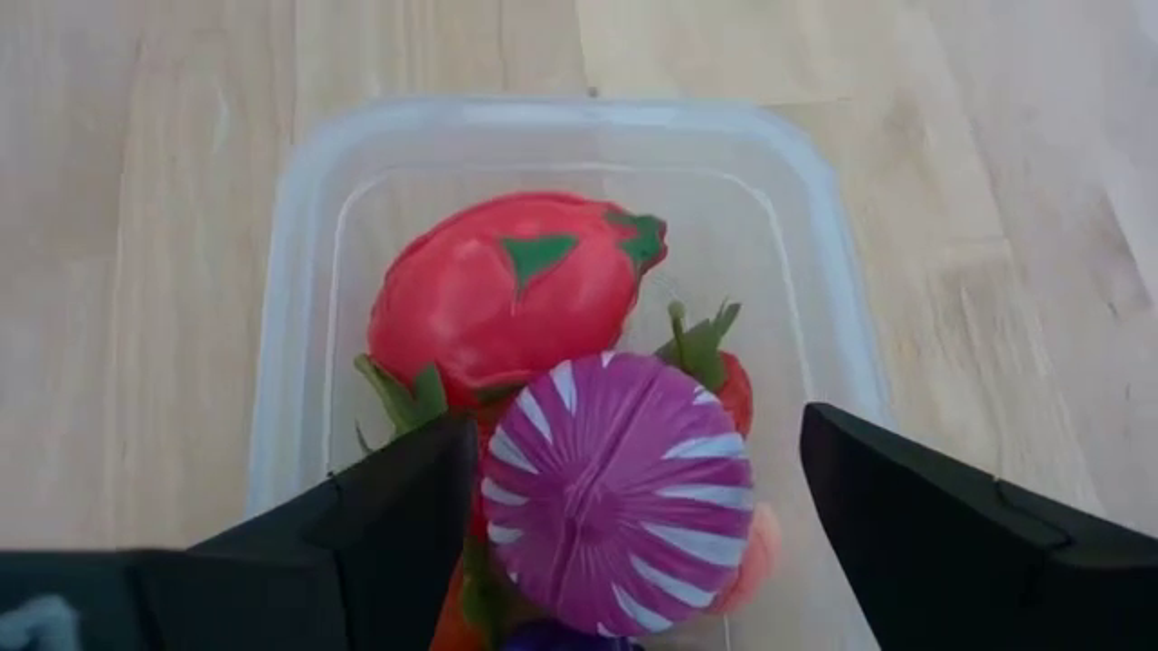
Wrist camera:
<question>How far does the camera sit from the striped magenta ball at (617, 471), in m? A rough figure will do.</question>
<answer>From the lens, the striped magenta ball at (617, 471) is about 0.10 m away.</answer>
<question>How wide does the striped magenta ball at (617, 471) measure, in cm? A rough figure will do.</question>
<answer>Measured across, the striped magenta ball at (617, 471) comes to 5 cm.</answer>
